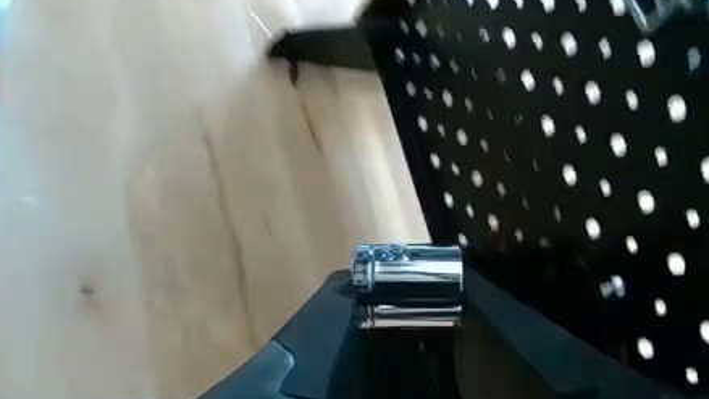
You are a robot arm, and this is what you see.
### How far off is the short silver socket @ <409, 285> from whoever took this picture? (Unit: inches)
around 3.8 inches

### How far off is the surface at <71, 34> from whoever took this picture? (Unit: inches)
around 10.3 inches

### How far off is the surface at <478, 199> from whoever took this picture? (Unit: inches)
around 10.8 inches

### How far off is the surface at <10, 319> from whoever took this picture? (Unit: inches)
around 7.7 inches

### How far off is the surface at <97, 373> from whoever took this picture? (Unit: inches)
around 7.9 inches

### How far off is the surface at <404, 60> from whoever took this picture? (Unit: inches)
around 12.9 inches

